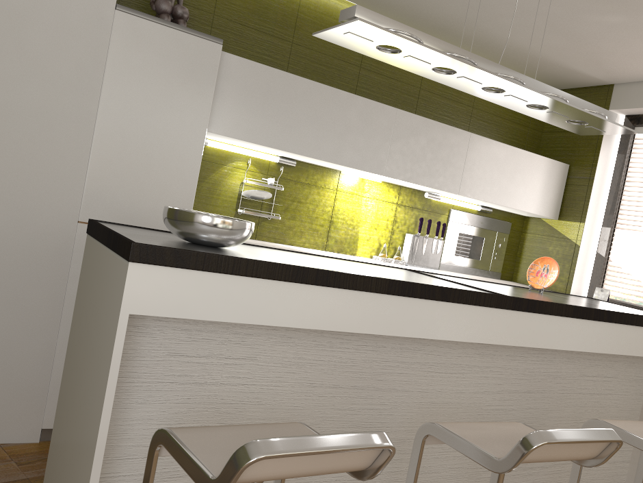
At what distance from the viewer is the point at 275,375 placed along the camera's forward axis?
7.01 ft

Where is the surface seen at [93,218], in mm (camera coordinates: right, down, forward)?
(-1078, -110, 2850)

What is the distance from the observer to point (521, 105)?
112 inches

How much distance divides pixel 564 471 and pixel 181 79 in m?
2.73

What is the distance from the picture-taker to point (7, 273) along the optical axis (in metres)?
2.69

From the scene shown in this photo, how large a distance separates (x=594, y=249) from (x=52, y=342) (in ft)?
12.5

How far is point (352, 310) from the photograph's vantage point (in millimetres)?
2018

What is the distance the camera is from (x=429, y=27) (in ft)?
13.2

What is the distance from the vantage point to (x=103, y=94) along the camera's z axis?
2804 millimetres

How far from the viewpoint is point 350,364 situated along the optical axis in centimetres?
230

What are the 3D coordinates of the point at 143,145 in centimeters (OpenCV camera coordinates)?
(-86, -46, 292)

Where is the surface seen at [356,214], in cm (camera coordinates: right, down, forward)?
(24, -19, 416)

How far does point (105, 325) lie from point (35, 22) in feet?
5.25

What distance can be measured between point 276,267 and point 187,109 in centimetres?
147

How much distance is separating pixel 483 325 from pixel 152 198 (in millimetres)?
1675

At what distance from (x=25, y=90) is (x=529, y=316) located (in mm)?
2345

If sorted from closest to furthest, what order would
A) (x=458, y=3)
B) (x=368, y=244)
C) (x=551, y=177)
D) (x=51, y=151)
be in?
(x=51, y=151) < (x=458, y=3) < (x=368, y=244) < (x=551, y=177)

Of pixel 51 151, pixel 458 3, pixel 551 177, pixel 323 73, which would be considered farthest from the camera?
pixel 551 177

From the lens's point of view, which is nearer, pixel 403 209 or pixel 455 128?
pixel 455 128

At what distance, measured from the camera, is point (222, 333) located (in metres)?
2.01

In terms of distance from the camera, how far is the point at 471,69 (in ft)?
7.94

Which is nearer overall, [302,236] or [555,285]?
[302,236]

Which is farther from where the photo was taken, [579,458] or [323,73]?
[323,73]
